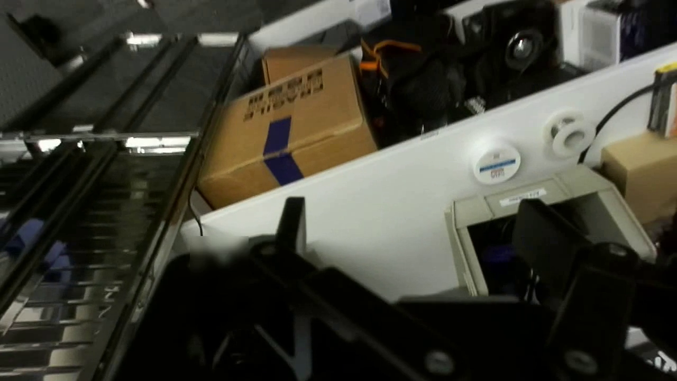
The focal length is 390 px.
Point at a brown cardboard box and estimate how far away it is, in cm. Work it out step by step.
Location: (292, 131)
Endpoints: (205, 160), (360, 102)
Size in pixels = sqrt((360 - 205)^2 + (160 - 102)^2) = 165 px
True size: about 32.1 cm
Depth = focal length * true size / size in pixels = 390 * 32.1 / 165 = 75.9 cm
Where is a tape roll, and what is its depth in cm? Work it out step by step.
Location: (569, 131)
Endpoints: (561, 113), (580, 152)
Size in pixels = sqrt((580 - 561)^2 + (152 - 113)^2) = 43 px
True size: about 6.6 cm
Depth = focal length * true size / size in pixels = 390 * 6.6 / 43 = 59.9 cm
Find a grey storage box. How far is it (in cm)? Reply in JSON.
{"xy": [577, 187], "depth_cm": 55.1}
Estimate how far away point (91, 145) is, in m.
0.750
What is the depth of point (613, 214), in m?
0.510
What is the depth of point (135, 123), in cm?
80.7
